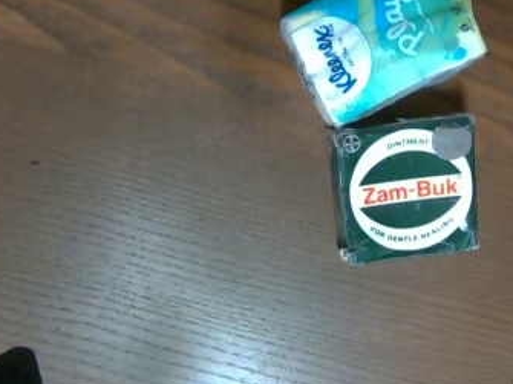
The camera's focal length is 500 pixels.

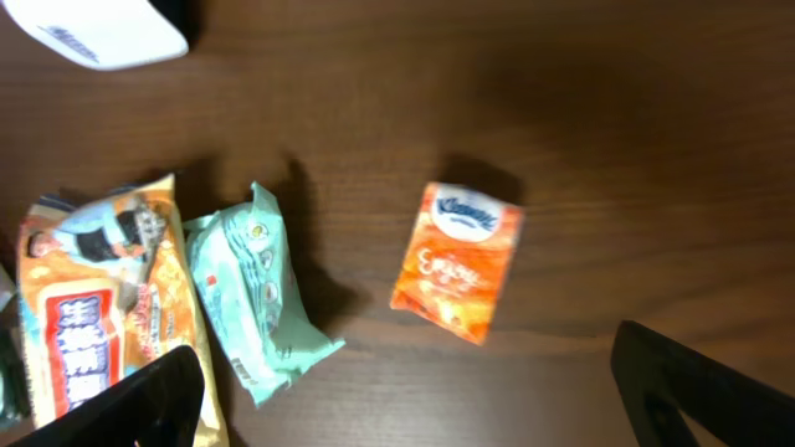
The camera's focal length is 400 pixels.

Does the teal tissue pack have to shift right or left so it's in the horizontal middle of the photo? Right
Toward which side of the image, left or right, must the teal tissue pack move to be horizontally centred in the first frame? Left
